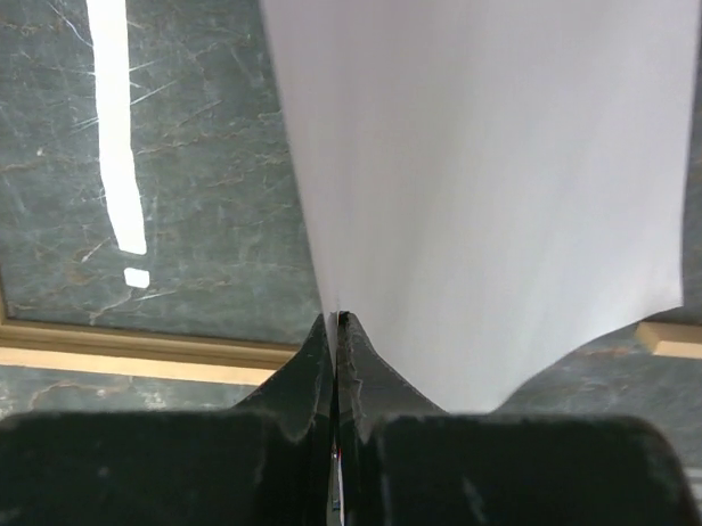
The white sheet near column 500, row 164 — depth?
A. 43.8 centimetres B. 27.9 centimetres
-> B.
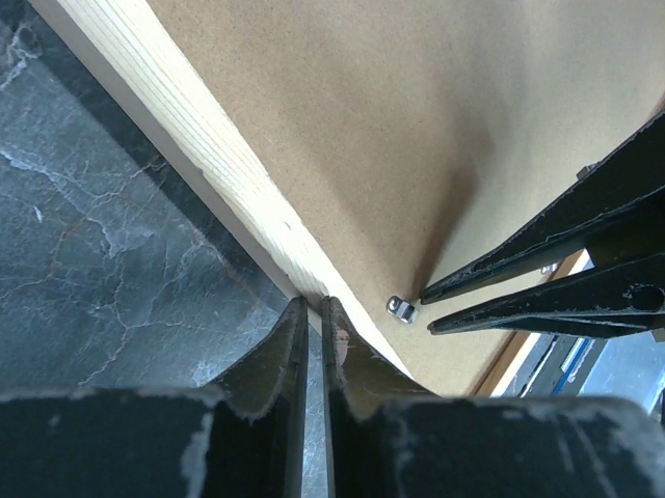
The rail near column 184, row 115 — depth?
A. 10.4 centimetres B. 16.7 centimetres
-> A.
